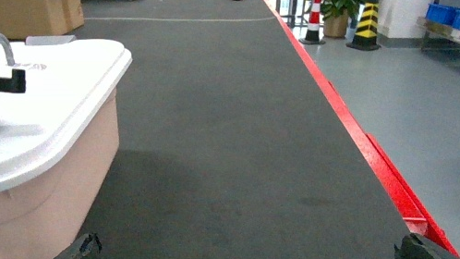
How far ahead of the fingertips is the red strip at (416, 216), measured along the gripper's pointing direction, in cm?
Something like 27.6 centimeters.
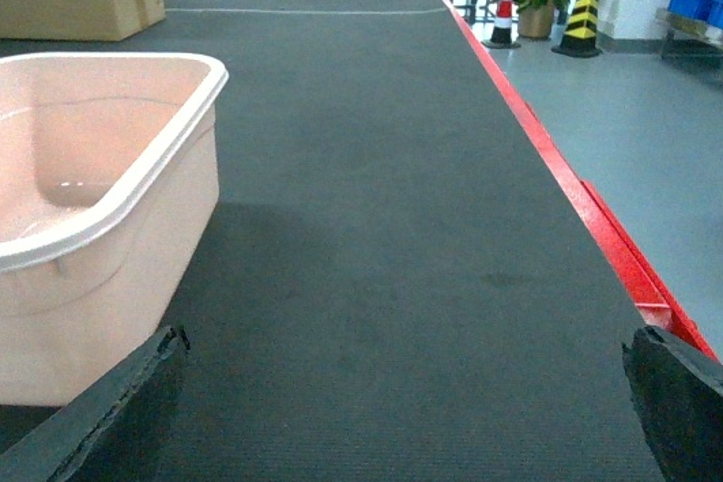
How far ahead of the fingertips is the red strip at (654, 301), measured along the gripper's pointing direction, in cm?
Something like 27.7 centimeters.
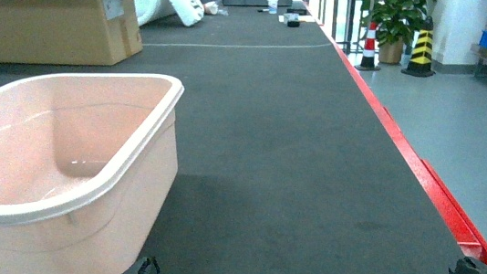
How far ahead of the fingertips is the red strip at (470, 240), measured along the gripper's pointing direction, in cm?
Something like 27.7 centimeters.
